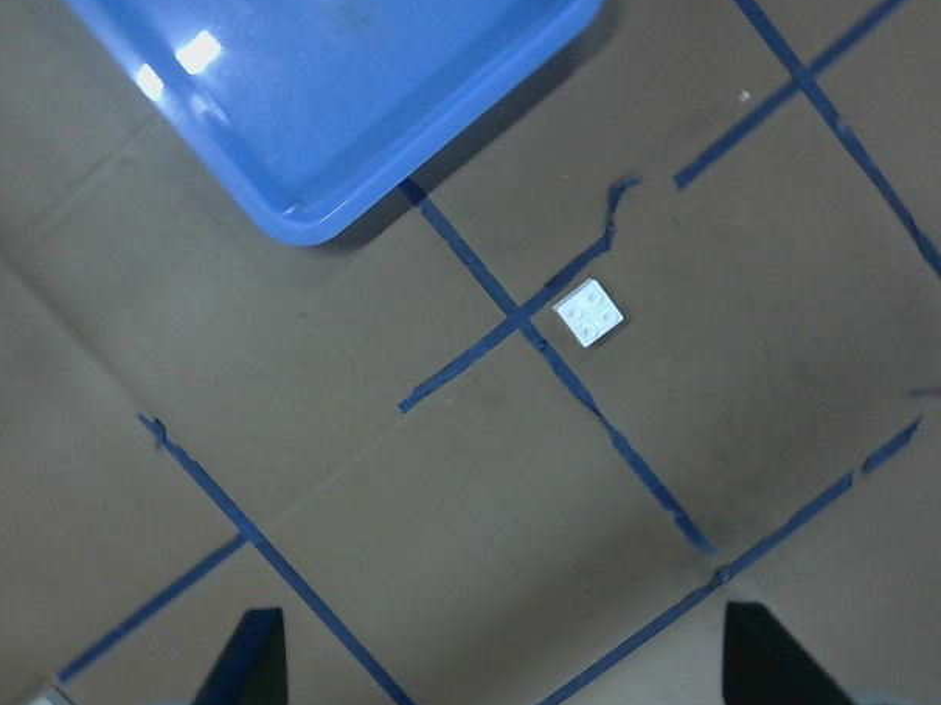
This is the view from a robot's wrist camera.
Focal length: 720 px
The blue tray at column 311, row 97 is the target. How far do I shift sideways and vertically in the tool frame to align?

In the gripper's frame, pointing the fingers straight at the blue tray at column 311, row 97 calls for a shift of 10.1cm left and 20.0cm up.

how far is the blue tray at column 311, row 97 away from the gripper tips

Straight-line range from the fingertips to the blue tray at column 311, row 97: 39.3cm.

